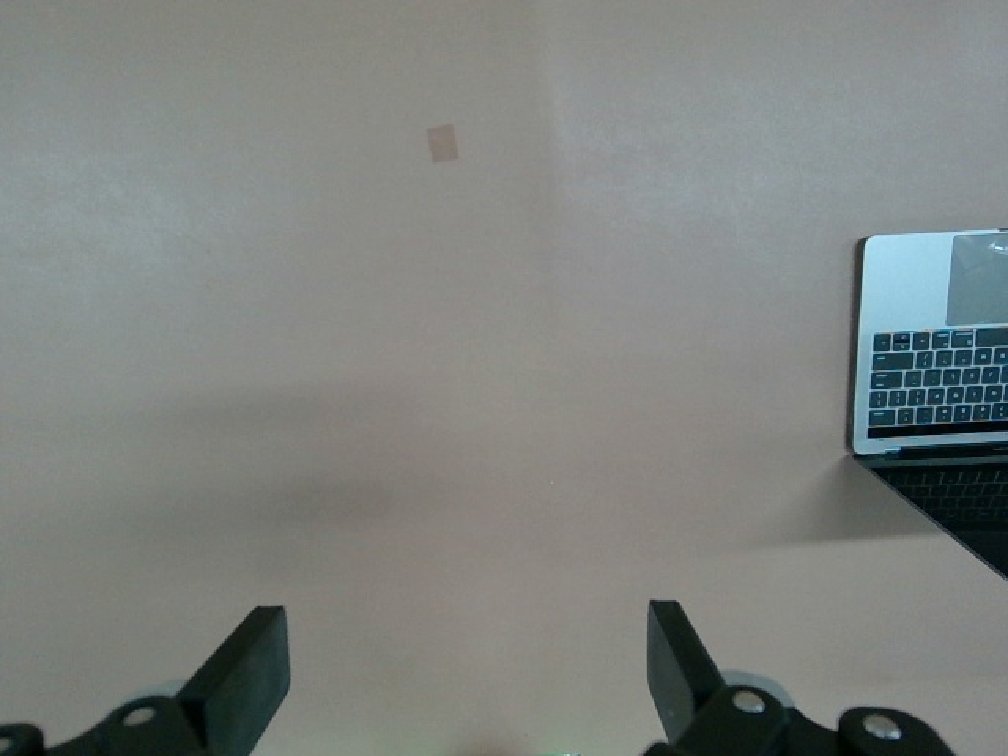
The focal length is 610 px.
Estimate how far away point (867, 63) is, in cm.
53.4
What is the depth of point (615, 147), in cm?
54.5
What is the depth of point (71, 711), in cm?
64.3
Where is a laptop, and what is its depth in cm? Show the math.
Pixel: (930, 405)
Endpoints: (929, 233), (929, 515)
Apparent size = 515 − 233 = 282 px
Real size ≈ 25.8 cm
Distance = focal length × real size ÷ apparent size = 610 × 25.8 ÷ 282 = 55.8 cm
